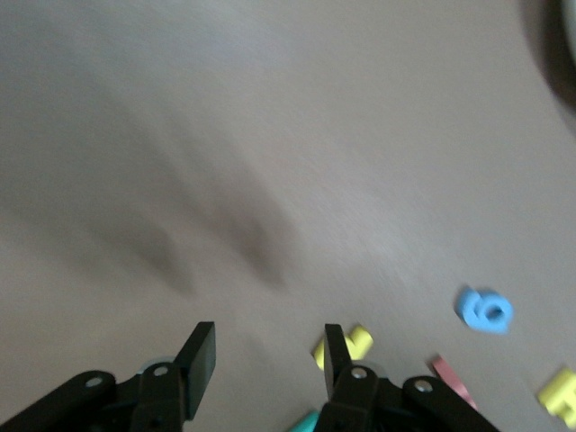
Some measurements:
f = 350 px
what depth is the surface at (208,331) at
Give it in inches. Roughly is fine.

6

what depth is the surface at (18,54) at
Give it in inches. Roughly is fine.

7

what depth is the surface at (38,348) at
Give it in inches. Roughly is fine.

8

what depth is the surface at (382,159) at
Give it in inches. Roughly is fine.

8

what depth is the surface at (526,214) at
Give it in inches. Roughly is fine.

8

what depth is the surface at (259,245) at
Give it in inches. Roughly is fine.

8

